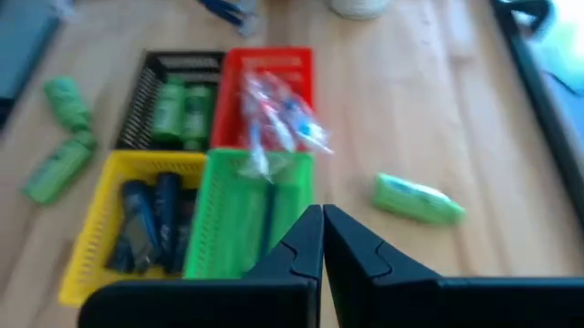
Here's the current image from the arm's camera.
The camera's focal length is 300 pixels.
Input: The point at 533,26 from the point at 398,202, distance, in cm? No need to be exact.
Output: 38cm
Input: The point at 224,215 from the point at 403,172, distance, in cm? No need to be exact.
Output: 22cm
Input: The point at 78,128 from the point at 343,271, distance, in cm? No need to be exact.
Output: 44cm
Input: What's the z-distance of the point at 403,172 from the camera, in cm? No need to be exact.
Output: 37cm
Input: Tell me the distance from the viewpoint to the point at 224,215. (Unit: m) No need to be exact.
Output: 0.33m
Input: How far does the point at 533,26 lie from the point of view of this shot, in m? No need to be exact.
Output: 0.45m
